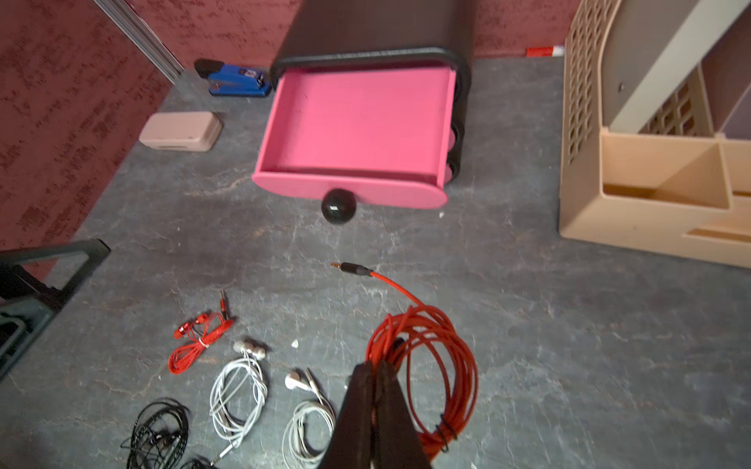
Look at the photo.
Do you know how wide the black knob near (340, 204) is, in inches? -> 1.1
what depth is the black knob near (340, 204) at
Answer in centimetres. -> 21.8
